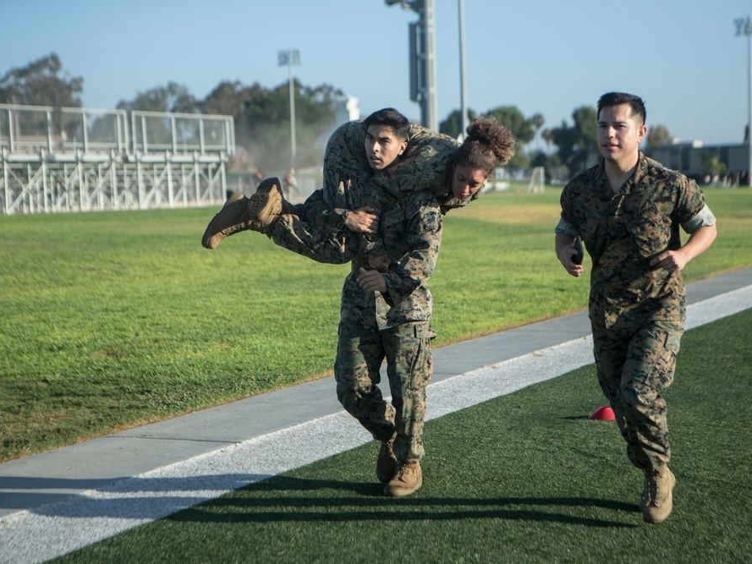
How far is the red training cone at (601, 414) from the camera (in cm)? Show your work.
Edges: (588, 417), (615, 417)
Actual span ≈ 17.0 cm
Apparent span = 615 − 588 = 27 px
Focal length ≈ 930 px
Distance from the camera = focal length × actual span / apparent span = 930 × 17.0 / 27 = 585.6 cm
